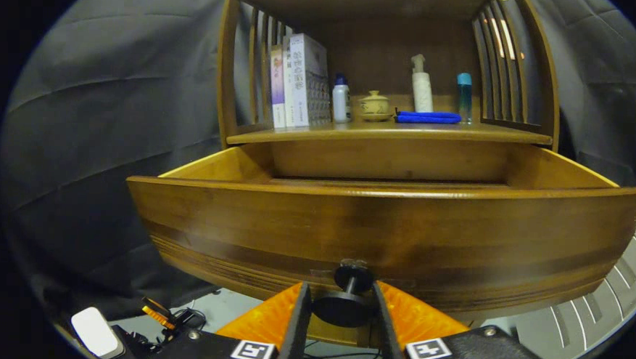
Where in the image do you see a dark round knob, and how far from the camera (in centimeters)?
(344, 306), 11.9 centimeters

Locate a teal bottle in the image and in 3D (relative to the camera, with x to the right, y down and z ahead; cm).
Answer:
(464, 97), at (33.9, -22.7, 45.1)

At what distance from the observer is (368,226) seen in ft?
0.450

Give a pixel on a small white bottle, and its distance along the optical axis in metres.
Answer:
(341,99), 0.524 metres

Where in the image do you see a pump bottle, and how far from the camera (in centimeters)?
[422,86], 49.2 centimeters

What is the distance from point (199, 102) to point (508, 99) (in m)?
1.127

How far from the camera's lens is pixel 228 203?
169 millimetres

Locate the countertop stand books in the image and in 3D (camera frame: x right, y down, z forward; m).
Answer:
(300, 81), at (-0.041, -0.243, 0.474)

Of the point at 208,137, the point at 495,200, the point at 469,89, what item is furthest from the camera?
the point at 208,137

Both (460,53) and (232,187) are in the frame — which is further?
(460,53)

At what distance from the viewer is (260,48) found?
0.473 metres

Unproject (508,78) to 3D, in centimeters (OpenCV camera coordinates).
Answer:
(37.4, -23.8, 31.8)

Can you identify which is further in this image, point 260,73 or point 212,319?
point 212,319

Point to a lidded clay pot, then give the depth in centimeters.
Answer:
(374, 105), 50.6 centimeters

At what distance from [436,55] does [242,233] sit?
2.266 ft

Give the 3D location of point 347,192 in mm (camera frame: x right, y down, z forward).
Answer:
(16, 8, 134)

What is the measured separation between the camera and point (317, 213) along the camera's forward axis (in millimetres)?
145

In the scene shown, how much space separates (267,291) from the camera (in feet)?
0.652

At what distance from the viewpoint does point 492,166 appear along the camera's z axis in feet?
1.161

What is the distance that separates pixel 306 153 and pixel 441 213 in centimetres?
37.7

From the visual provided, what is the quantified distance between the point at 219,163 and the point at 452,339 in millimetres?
369

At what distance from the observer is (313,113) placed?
20.55 inches

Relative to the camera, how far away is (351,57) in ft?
2.009
